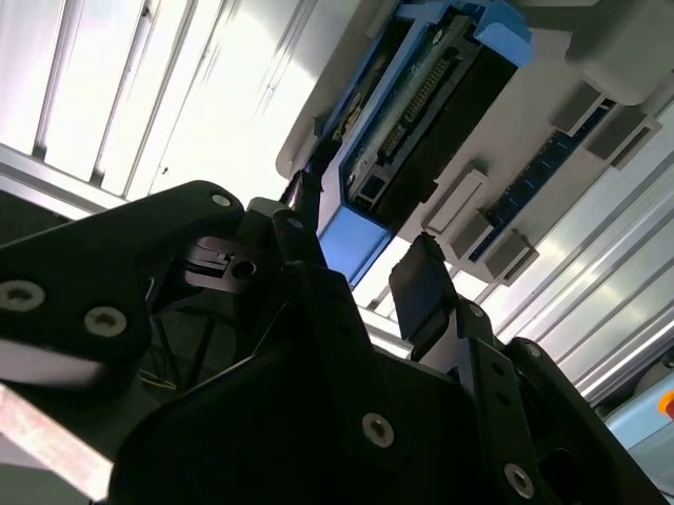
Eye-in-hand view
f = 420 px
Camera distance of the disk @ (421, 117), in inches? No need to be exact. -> 5 inches
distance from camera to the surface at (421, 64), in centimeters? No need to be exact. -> 14 centimeters
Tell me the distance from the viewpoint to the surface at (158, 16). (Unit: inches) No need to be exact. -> 10 inches
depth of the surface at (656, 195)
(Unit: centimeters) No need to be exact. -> 32 centimeters
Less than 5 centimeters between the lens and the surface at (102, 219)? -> no
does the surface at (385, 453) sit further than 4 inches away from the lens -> no
